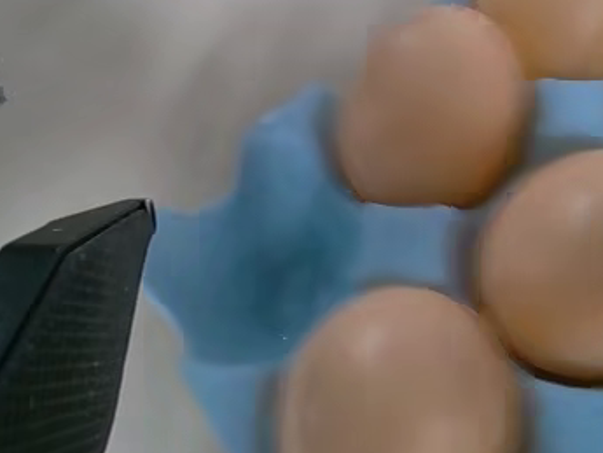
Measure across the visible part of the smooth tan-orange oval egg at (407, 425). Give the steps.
Actual size ≈ 3.9 cm
Endpoints: (278, 425), (521, 425)
Apparent size = 521 - 278 = 243 px
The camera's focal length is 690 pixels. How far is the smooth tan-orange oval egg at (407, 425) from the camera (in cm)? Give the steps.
Distance from the camera = focal length × actual size / apparent size = 690 × 3.9 / 243 = 11.1 cm
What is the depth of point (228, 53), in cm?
21.7
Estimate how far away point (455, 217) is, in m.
0.140
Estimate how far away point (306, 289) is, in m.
0.145
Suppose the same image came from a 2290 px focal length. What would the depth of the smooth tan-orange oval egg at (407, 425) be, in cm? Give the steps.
Distance from the camera = focal length × actual size / apparent size = 2290 × 3.9 / 243 = 36.8 cm
